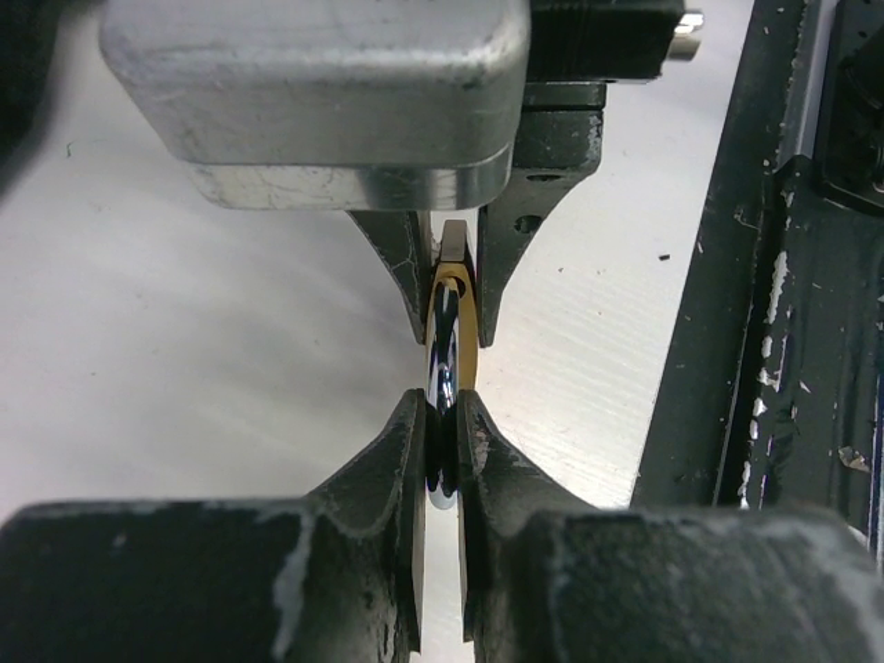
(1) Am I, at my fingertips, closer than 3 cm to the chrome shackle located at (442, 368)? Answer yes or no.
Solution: Yes
